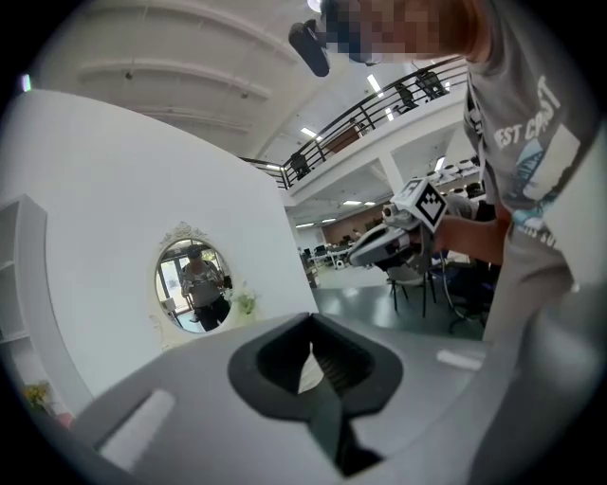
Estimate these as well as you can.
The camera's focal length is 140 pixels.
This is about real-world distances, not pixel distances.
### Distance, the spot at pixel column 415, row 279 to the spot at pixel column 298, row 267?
about 4.7 feet

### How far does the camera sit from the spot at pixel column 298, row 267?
about 4.7 feet

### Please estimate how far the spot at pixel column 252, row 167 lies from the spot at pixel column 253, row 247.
about 2.9 feet

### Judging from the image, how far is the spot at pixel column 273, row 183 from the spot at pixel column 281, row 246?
about 2.5 feet

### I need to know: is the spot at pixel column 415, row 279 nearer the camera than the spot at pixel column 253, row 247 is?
nope

